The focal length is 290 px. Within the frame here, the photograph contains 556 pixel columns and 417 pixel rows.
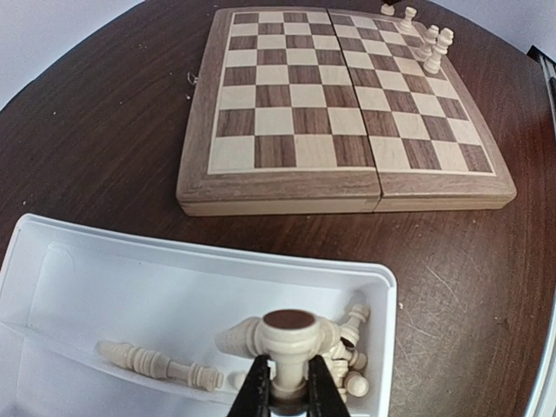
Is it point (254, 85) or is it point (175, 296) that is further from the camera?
point (254, 85)

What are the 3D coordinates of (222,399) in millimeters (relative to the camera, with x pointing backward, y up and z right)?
(-145, -106, -37)

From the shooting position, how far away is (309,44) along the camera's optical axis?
27.3 centimetres

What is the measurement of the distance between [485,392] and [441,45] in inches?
12.58

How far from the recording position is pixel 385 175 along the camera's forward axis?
0.20 meters

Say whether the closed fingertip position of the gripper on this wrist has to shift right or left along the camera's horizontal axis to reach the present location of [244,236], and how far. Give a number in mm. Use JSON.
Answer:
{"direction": "left", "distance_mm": 31}

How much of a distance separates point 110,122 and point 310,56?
214mm

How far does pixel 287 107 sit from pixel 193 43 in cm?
19.5

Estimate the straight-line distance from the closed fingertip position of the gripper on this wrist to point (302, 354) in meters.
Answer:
0.03

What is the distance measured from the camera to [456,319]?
7.26 inches

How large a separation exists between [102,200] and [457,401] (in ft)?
1.05

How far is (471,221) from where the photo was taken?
0.721ft

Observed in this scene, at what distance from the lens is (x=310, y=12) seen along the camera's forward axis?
0.31 meters

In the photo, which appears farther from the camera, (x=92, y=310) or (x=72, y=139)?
(x=72, y=139)

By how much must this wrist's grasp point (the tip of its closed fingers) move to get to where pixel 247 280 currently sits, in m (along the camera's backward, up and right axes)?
(-0.095, 0.012, -0.027)

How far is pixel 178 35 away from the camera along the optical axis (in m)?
0.32

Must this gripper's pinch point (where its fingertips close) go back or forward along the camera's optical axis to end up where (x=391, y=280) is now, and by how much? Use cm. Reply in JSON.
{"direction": "forward", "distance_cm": 6.2}

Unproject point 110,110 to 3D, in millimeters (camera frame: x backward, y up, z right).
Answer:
(-259, 113, -186)

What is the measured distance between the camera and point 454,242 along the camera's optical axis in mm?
211

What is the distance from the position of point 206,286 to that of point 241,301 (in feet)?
0.08

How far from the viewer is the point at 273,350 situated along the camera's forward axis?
7.1 centimetres

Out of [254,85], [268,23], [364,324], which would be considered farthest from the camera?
[268,23]

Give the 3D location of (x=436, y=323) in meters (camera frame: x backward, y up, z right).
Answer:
(-0.183, -0.077, 0.109)

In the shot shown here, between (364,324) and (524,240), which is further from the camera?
(524,240)

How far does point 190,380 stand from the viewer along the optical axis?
0.15 meters

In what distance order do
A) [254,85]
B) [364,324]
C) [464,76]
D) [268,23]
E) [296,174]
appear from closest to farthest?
[364,324] < [296,174] < [254,85] < [268,23] < [464,76]

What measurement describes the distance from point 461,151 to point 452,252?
0.09 meters
